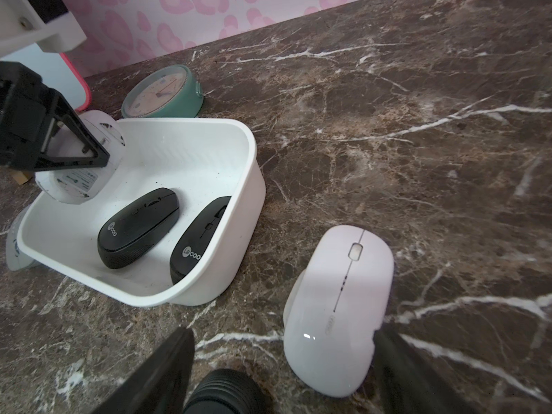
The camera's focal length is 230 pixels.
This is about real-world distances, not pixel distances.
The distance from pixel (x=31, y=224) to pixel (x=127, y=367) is 173 millimeters.
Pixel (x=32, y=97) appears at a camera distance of 174 millimeters.
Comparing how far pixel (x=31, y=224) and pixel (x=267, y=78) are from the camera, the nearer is pixel (x=31, y=224).
